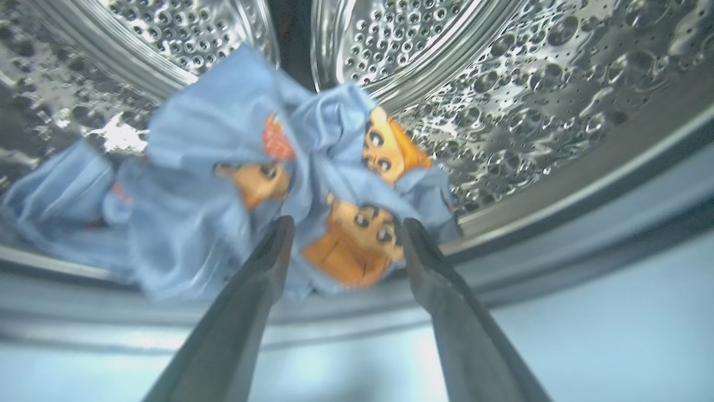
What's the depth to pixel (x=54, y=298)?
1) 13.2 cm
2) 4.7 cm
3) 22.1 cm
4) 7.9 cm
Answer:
1) 13.2 cm
